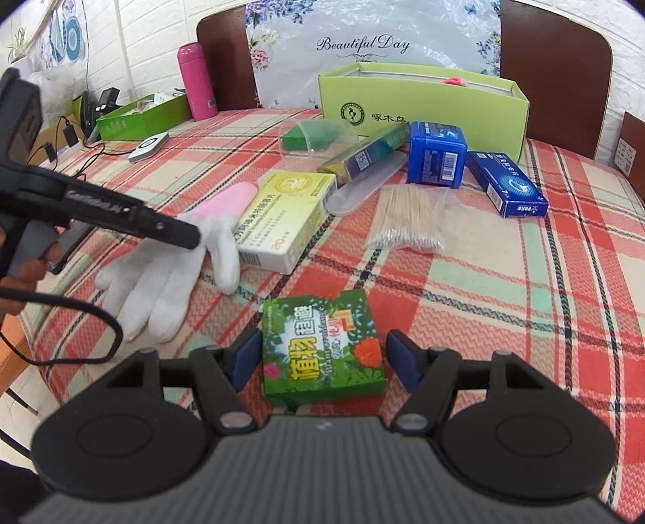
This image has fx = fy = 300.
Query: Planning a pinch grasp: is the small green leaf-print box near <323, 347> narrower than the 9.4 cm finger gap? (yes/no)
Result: yes
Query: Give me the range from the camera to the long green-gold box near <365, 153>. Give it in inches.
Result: about 11.1 in
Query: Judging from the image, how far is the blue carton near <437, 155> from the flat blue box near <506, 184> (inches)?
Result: about 3.0 in
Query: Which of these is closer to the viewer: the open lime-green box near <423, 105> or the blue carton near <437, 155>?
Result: the blue carton
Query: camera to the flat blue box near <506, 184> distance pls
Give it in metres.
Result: about 0.253 m
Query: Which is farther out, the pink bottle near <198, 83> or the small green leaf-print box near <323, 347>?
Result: the pink bottle
